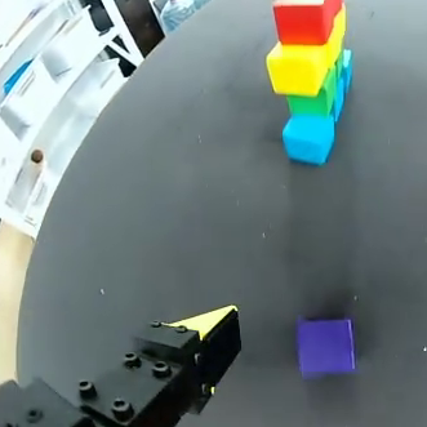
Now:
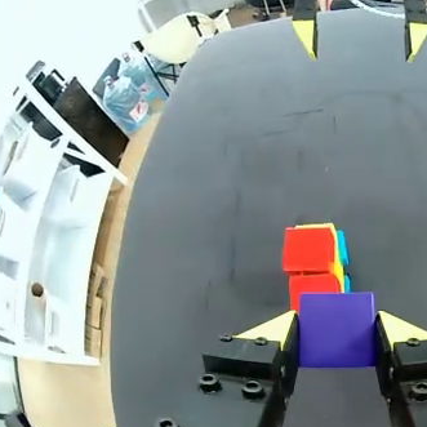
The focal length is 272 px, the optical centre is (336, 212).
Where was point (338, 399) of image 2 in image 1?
[280, 220]
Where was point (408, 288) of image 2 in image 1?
[407, 125]
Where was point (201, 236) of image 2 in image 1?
[215, 58]
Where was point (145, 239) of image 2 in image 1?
[161, 61]
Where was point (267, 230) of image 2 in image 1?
hidden
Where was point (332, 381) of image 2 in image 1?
[282, 194]
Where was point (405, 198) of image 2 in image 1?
[423, 65]
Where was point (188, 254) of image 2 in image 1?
[196, 69]
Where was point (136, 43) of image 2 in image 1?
out of view
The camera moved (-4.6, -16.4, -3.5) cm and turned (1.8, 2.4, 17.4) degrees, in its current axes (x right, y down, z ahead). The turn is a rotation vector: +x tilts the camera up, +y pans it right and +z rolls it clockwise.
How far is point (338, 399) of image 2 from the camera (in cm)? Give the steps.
Match in image 1: (280, 220)
Lens distortion: too large to triangulate
Depth by eye ≈ 22.8 cm
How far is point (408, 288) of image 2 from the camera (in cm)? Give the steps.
Match in image 1: (407, 125)
Lens distortion: too large to triangulate
Depth by eye ≈ 27.0 cm
